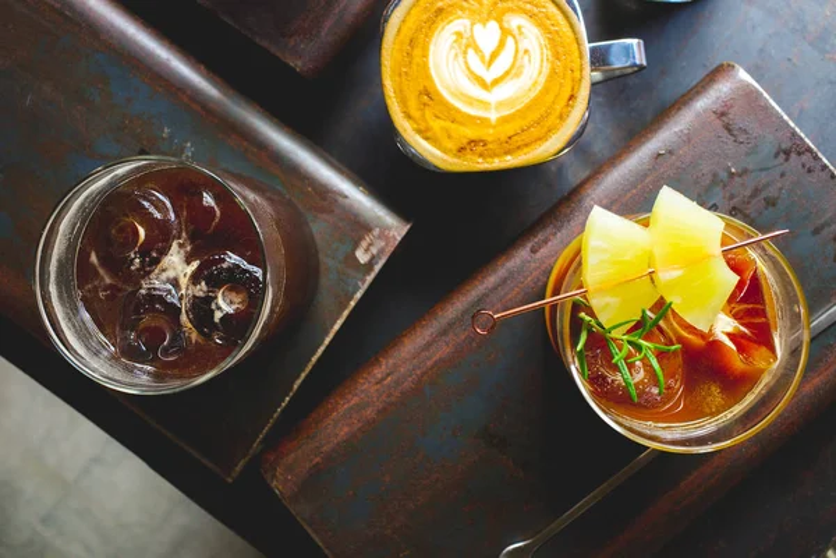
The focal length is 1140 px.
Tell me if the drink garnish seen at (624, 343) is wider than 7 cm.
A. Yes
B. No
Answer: B
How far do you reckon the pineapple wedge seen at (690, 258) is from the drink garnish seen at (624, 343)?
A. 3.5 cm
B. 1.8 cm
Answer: A
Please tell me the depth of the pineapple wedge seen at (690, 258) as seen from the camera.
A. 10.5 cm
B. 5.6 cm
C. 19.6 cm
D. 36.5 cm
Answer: D
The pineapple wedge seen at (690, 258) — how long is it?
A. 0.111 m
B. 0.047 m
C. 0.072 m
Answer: B
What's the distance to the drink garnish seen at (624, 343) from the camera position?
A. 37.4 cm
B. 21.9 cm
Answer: A
